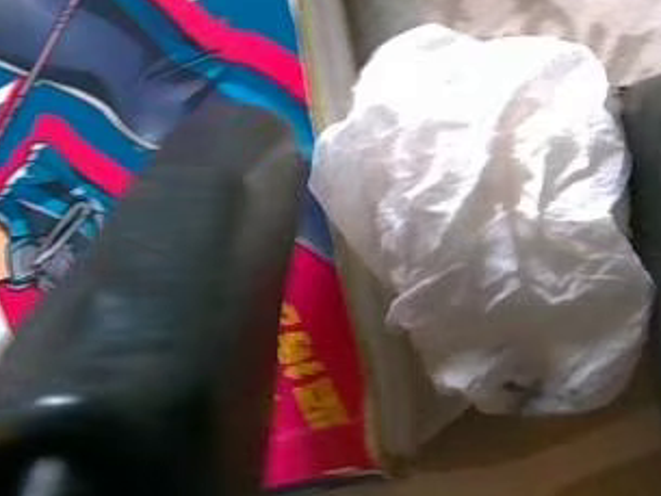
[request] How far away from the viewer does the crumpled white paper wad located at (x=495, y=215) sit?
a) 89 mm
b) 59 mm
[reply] a
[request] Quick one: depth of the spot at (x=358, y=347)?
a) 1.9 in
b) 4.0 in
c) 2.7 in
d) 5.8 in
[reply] b
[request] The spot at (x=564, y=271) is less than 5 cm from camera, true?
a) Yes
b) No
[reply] b
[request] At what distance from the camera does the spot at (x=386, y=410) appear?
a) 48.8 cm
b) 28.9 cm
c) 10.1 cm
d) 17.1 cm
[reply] c
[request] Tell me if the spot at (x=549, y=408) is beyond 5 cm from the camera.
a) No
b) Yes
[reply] b
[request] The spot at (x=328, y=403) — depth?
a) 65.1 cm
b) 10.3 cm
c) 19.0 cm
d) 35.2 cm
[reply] b
